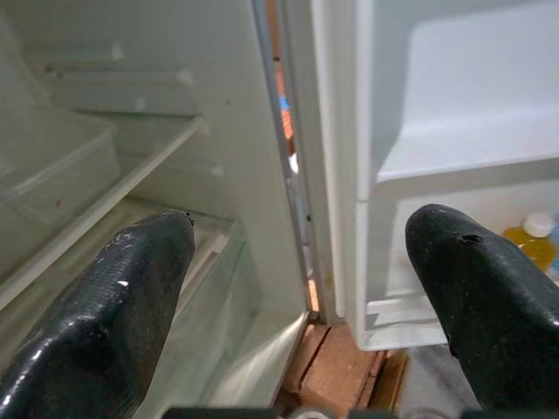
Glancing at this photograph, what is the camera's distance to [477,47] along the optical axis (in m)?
0.32

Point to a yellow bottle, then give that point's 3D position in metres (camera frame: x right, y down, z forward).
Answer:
(528,241), at (0.302, 0.044, 0.431)

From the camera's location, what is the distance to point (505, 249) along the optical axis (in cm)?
7.0

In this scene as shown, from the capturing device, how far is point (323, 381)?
612 millimetres

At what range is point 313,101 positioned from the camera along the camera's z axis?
13.70 inches

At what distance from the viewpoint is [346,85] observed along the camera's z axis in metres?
0.27

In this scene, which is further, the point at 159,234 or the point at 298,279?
the point at 298,279

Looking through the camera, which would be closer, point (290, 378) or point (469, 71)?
point (469, 71)

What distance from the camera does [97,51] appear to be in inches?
15.78

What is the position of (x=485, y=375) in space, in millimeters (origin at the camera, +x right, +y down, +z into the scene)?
(41, 34, 70)

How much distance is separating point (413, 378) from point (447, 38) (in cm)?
71.5

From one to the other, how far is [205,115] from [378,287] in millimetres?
375

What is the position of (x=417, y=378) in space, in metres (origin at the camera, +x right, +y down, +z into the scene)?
(0.294, 0.380, 0.767)

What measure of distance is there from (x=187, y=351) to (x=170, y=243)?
431mm

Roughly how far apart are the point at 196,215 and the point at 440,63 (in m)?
0.38

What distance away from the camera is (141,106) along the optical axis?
1.423 feet

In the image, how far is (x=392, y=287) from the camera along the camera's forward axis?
56.4 cm
